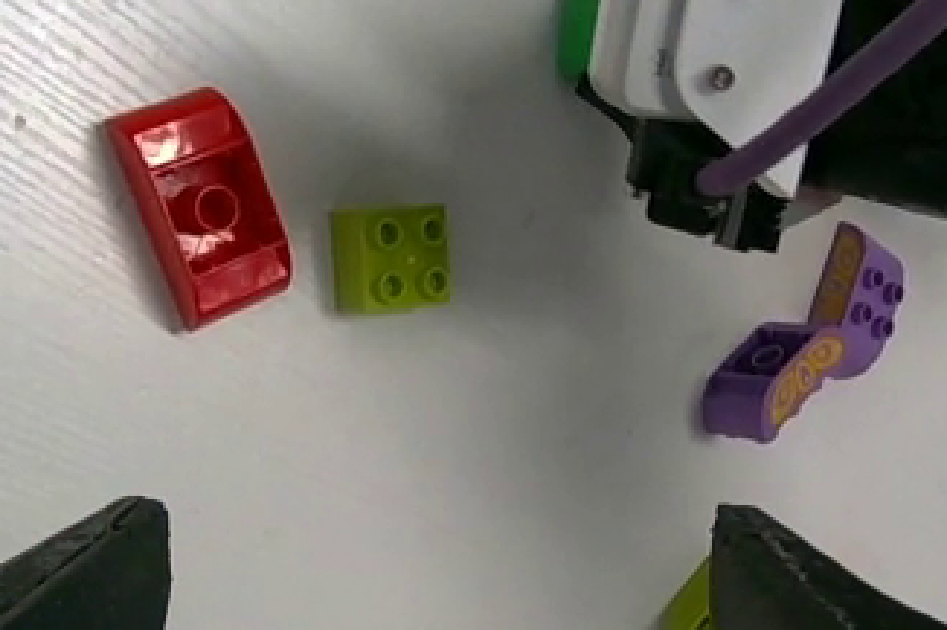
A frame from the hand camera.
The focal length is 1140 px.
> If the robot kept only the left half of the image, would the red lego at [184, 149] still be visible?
Yes
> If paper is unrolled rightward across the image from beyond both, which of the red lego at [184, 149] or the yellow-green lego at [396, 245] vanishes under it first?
The red lego
